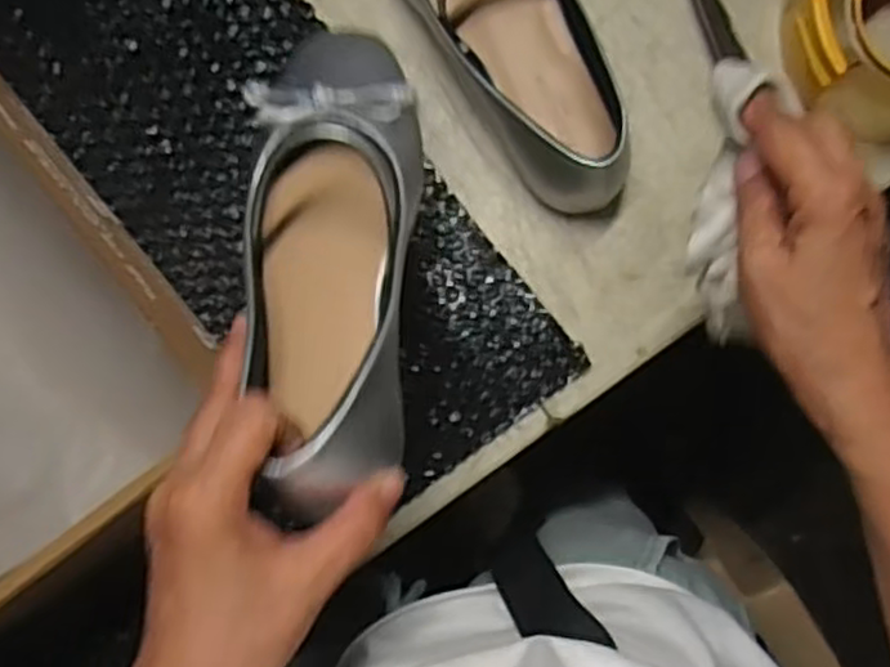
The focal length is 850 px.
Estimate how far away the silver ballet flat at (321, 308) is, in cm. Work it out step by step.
Edge pixels: (333, 30), (324, 519)
Real size ≈ 21.7 cm
Apparent size = √((333 - 324)² + (519 - 30)²) = 489 px
Depth = focal length × real size / apparent size = 850 × 21.7 / 489 = 37.7 cm
